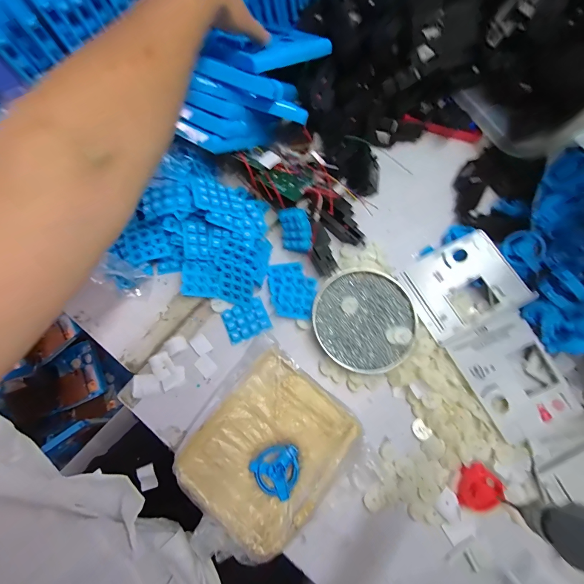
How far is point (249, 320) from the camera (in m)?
0.430
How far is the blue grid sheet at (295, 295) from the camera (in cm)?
44.2
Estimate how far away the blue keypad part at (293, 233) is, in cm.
43.9
